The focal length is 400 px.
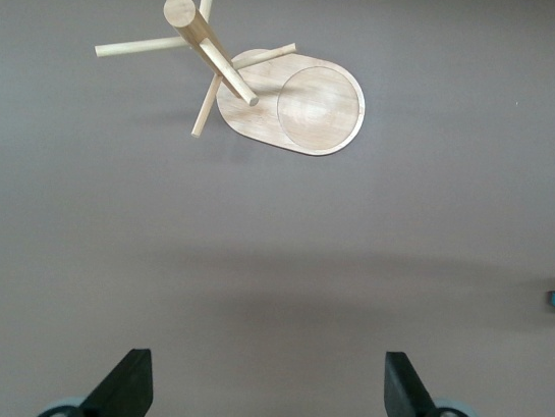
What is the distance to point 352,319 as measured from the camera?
0.607 m

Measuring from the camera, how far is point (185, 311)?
623 millimetres

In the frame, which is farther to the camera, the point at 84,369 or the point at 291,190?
the point at 84,369

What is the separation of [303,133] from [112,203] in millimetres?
311

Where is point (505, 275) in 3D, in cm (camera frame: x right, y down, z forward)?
(35.1, 10.3, 58.7)

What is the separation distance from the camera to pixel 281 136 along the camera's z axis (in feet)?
1.913

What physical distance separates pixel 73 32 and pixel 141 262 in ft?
1.172

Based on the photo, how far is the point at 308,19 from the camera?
57.2cm

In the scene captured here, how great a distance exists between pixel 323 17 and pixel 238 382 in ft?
1.876

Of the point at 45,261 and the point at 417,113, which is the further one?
the point at 45,261

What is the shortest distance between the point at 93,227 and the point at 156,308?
0.158 m

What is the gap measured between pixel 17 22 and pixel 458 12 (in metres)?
0.648

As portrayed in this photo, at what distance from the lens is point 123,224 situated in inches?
24.26

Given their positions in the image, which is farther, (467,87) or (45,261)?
(45,261)

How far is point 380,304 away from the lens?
0.603m

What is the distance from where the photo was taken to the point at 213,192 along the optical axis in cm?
60.3

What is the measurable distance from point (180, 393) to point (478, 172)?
22.69 inches

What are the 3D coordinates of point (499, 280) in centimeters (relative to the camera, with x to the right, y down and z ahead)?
(34.2, 11.1, 58.8)

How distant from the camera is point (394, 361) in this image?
13.9 centimetres

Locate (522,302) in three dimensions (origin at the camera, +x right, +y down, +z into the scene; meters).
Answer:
(0.380, 0.145, 0.589)

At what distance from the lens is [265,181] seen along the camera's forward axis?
0.597 meters
